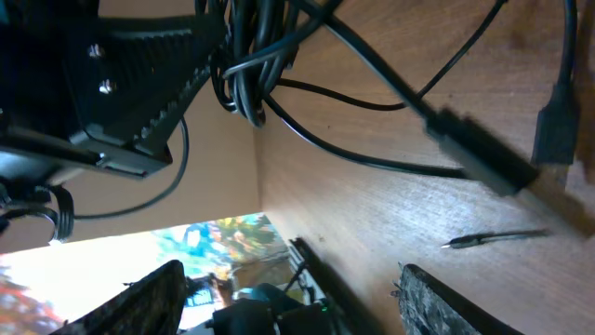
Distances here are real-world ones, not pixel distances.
What distance is there between the point at (271, 136) and the point at (374, 225)?
421 millimetres
Answer this for the image: the point at (374, 225) closer to the camera than the point at (271, 136)? Return a boolean.
True
Which is further off, the point at (73, 153) or the point at (297, 184)?
The point at (297, 184)
checking depth order, the point at (350, 299) or the point at (154, 68) nearer the camera?
The point at (154, 68)
Could you estimate how far the point at (25, 60) is from the camera?
134 millimetres
